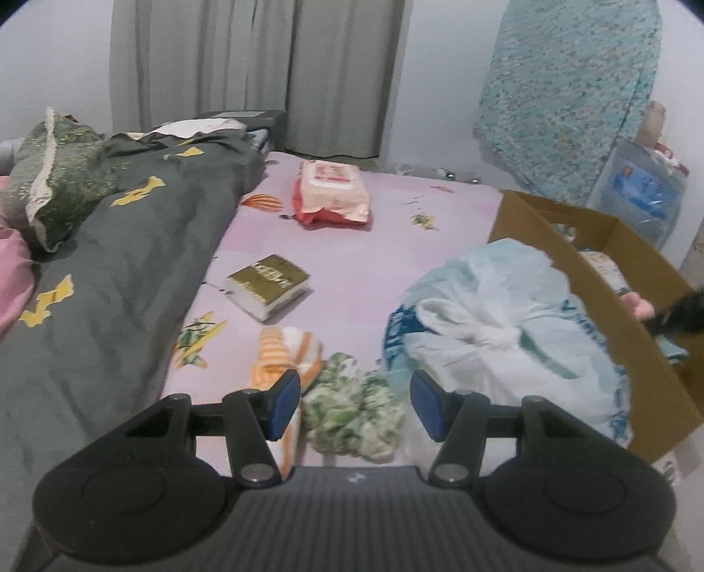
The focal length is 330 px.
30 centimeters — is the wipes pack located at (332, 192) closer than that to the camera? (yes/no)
no
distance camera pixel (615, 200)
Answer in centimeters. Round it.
roughly 70 centimeters
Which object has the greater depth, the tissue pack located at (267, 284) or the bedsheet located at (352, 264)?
the bedsheet
